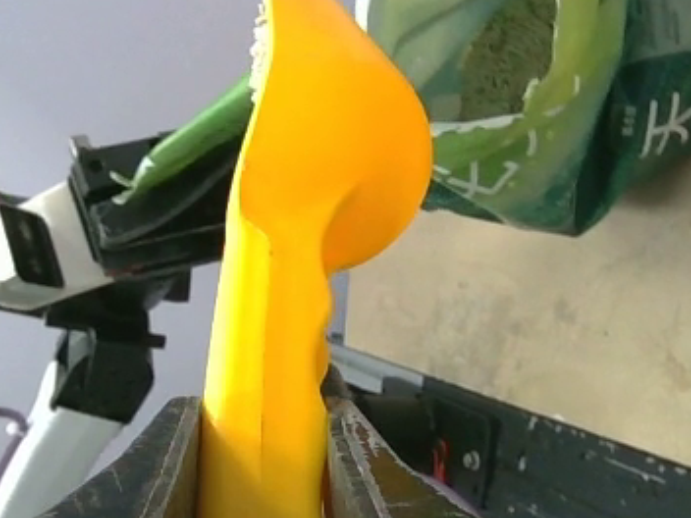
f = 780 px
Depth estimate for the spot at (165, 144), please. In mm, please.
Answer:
Roughly 360 mm
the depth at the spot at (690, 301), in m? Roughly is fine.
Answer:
Roughly 0.42 m
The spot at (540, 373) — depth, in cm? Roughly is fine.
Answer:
Roughly 53 cm
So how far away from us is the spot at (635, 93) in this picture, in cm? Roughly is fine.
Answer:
Roughly 35 cm
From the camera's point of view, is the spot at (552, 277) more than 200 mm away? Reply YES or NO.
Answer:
YES
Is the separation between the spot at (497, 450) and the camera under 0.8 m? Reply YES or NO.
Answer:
YES
